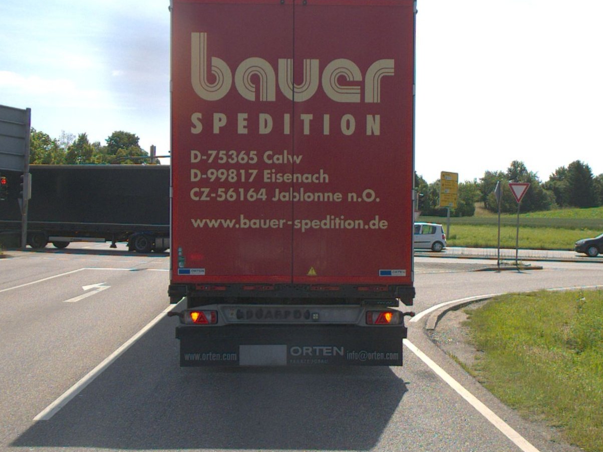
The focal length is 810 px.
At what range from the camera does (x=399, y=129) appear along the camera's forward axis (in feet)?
27.5

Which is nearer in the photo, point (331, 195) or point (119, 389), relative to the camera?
point (119, 389)

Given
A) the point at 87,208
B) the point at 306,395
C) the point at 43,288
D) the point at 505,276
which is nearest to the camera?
the point at 306,395

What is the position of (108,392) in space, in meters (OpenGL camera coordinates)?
(-1.78, -1.46, -7.46)

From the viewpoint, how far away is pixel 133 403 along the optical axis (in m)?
7.04

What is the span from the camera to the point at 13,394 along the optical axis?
728 centimetres

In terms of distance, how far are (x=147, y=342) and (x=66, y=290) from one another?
8.01 meters

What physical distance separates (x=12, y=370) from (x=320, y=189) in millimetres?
3678

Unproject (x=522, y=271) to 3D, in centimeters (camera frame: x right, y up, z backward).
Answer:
(797, -156, -2920)

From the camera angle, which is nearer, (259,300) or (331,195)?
(331,195)

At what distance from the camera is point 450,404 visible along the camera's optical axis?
7.09m

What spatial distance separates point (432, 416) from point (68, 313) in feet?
28.6

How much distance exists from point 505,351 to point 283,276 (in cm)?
354

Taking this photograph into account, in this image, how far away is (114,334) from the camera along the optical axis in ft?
37.1

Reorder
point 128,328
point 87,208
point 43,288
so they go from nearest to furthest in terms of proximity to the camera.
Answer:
point 128,328 → point 43,288 → point 87,208

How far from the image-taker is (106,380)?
26.3 ft

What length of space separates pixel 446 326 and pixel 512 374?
450cm

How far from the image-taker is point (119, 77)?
8.12m

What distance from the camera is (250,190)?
334 inches

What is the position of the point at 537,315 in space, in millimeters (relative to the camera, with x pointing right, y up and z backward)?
(4614, -1663, -15814)

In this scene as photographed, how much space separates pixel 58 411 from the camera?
6582mm

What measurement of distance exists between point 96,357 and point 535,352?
5.31m

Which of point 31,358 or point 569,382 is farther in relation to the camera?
point 31,358
